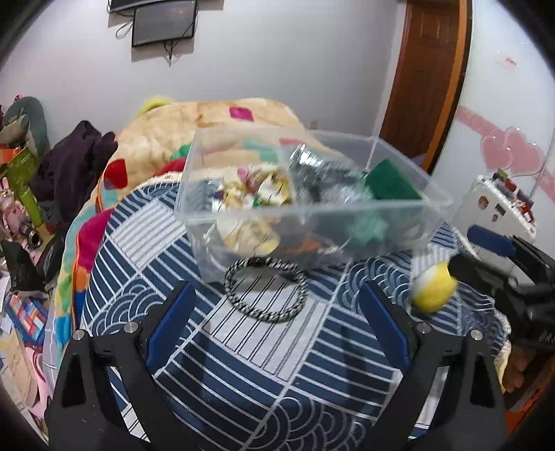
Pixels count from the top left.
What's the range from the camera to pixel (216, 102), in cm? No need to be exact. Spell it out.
sixty-seven centimetres
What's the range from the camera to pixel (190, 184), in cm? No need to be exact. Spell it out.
fourteen centimetres
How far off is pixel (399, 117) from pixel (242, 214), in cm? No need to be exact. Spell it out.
two hundred twenty-five centimetres
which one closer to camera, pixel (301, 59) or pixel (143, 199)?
pixel (143, 199)
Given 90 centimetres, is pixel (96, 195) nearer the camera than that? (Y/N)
Y
